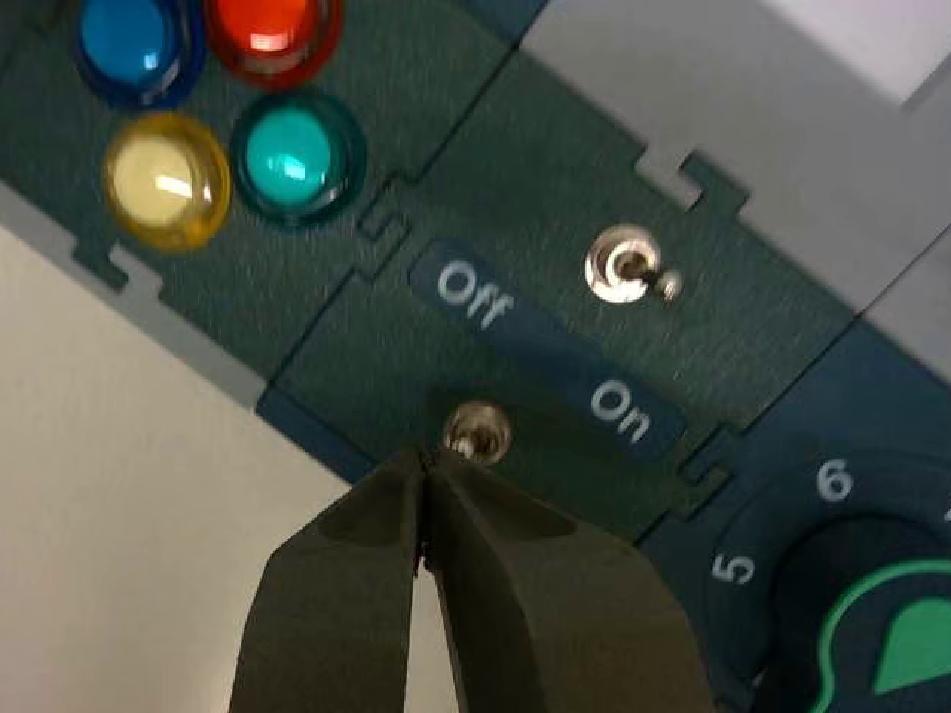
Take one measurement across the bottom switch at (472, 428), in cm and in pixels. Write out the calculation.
Physical span ~ 1.7 cm
Edges: (448, 416), (508, 446)
Span in the image = sqrt((508 - 448)**2 + (446 - 416)**2) = 67 px
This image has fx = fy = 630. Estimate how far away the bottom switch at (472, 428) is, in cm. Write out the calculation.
Depth = focal length * physical span / span in the image = 630 * 1.7 / 67 = 16.0 cm
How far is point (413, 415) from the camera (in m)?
0.164
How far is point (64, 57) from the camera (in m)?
0.156
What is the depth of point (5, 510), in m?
0.290
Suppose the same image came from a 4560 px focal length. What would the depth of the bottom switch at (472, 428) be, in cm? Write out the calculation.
Depth = focal length * physical span / span in the image = 4560 * 1.7 / 67 = 115.7 cm
